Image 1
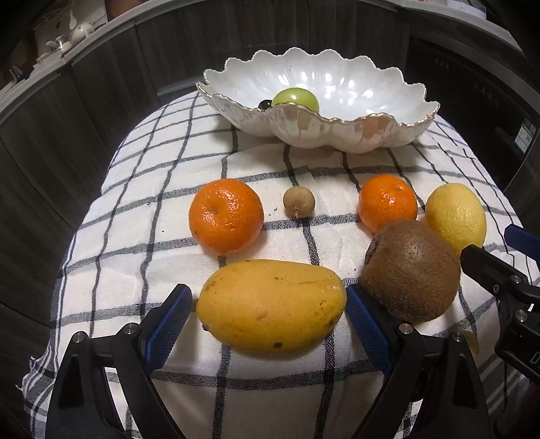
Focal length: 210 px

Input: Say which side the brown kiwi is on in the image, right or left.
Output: right
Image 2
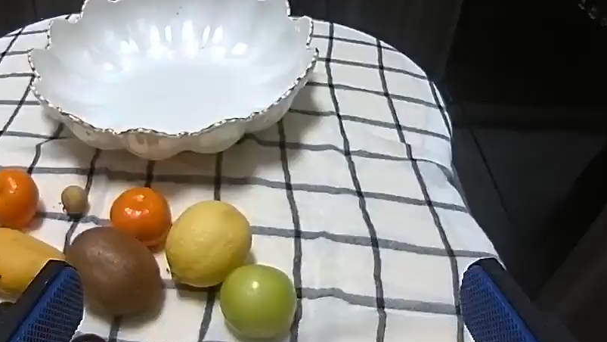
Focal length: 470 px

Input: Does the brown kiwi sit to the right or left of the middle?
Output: left
